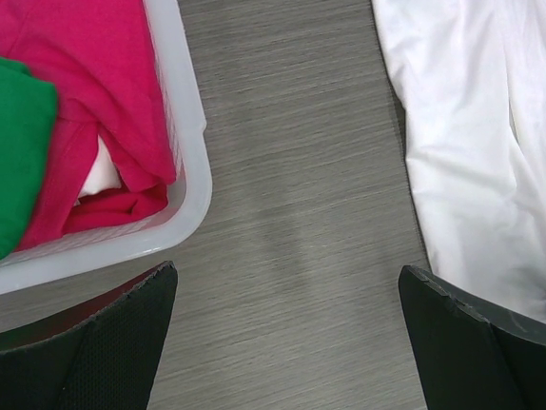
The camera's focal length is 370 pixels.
in the photo, which way should the gripper shift sideways to get in line with the cloth seen at [25, 99]?
Answer: Left.
The gripper should back off from the white basket seen at [77, 253]; which way should it move sideways?
Answer: Right.
Where is the white basket seen at [77, 253] vertically in the frame compared to the cloth seen at [25, 99], up or down?
Answer: Down.
